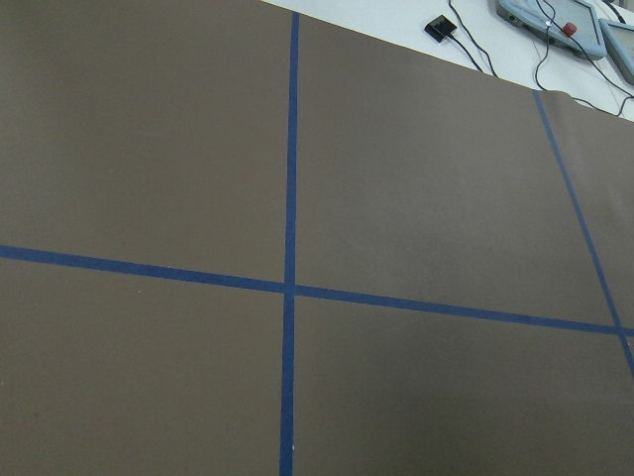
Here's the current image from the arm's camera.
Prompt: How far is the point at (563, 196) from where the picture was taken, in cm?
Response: about 59.1 cm

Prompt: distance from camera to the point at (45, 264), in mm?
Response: about 349 mm

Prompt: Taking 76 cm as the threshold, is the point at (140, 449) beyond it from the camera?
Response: no

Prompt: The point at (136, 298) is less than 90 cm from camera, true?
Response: yes

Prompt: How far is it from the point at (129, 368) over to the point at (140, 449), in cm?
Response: about 5.6 cm

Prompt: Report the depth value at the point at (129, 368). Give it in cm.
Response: about 33.5 cm

